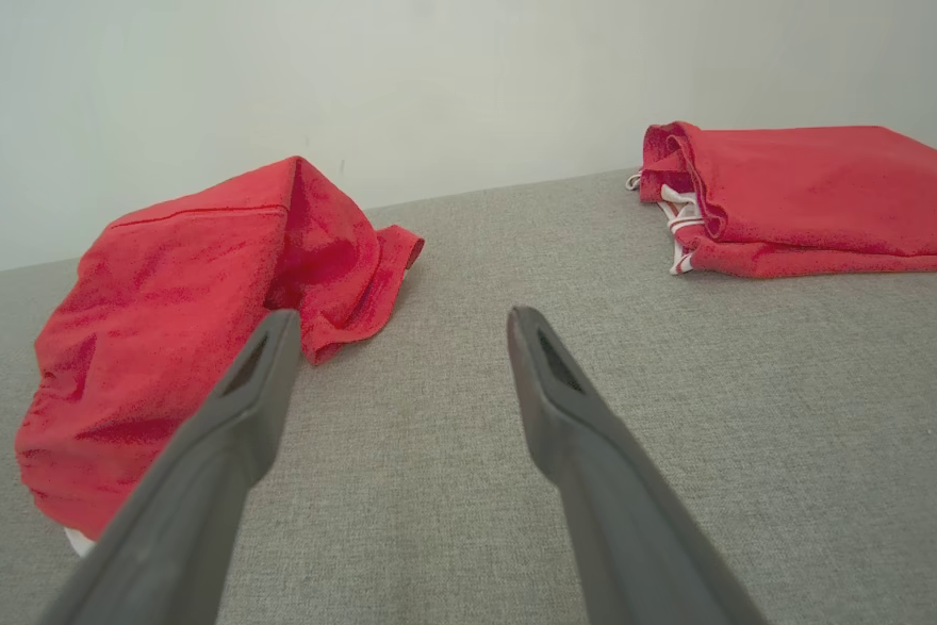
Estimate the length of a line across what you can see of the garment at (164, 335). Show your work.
True size ≈ 20.0 cm
Edge pixels: (16, 445), (349, 200)
Apparent size = √((349 − 16)² + (445 − 200)²) = 413 px
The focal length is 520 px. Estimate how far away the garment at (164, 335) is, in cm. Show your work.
Depth = focal length × true size / apparent size = 520 × 20.0 / 413 = 25.2 cm
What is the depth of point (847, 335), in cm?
23.7
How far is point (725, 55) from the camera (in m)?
0.545
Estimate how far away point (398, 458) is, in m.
0.222
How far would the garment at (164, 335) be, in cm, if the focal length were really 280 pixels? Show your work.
Depth = focal length × true size / apparent size = 280 × 20.0 / 413 = 13.6 cm
